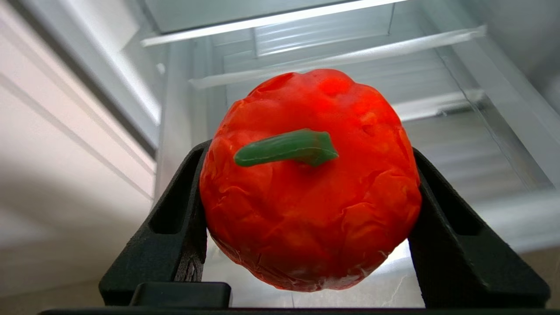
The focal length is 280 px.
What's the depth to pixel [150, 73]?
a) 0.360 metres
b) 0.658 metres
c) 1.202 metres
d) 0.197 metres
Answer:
a)
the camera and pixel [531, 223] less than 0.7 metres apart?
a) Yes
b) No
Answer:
a)
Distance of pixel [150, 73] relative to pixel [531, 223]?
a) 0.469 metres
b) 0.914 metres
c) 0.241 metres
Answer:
a)
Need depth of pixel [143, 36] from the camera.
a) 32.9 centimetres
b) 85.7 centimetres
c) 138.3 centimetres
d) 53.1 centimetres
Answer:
a)
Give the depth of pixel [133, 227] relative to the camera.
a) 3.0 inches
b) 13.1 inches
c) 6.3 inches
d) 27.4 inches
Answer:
d)
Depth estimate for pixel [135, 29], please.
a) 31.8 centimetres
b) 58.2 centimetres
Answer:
a)
